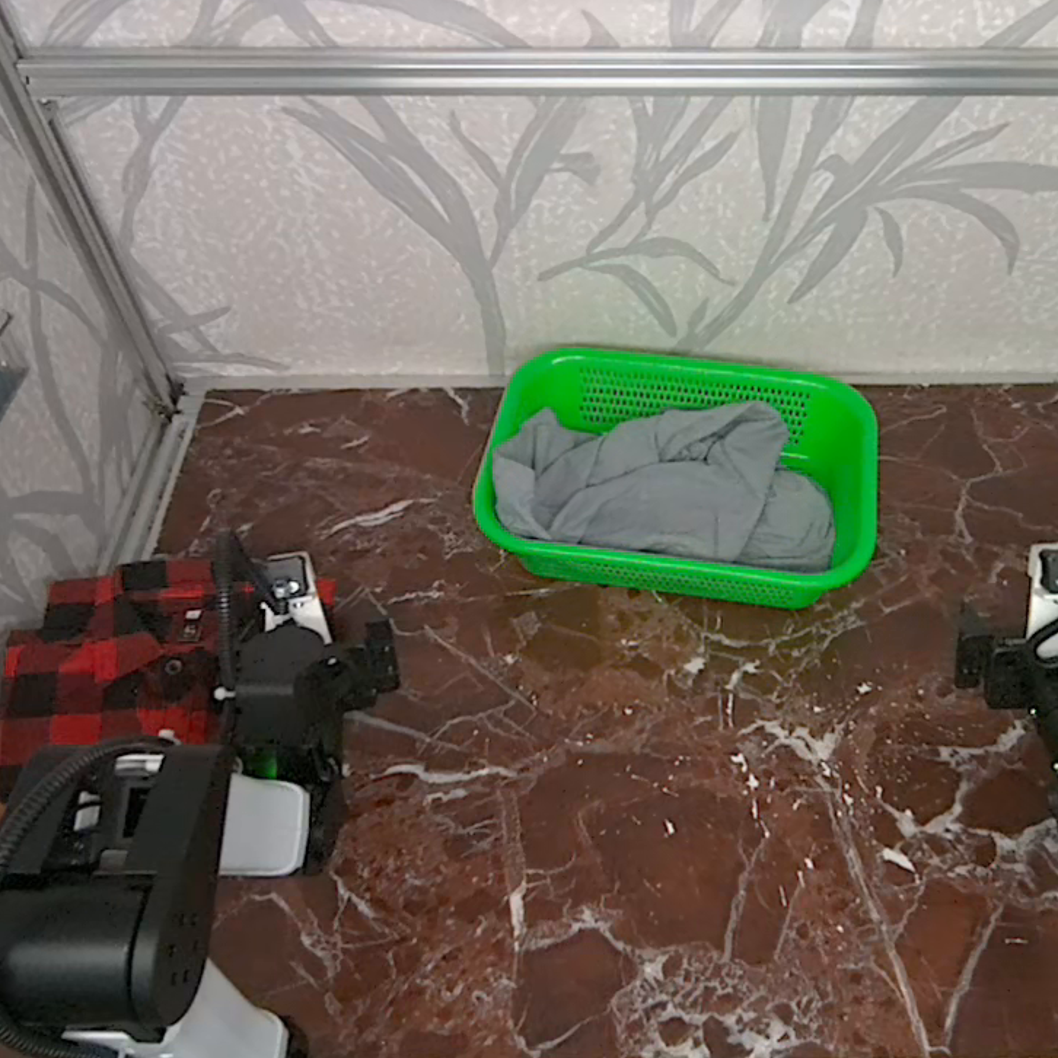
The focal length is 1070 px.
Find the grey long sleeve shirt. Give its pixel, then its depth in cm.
(706, 483), 109.2 cm
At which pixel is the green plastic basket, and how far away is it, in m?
(692, 480), 1.093 m
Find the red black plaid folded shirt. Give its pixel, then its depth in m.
(133, 650), 0.916 m
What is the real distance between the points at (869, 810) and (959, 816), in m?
0.077
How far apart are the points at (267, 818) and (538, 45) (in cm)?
69.7
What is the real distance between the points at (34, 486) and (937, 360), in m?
0.991
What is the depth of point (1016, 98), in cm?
103.2
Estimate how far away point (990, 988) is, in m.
0.831
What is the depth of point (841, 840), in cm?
90.8
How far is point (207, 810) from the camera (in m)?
0.502
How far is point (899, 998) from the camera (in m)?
0.828
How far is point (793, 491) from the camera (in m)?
1.091
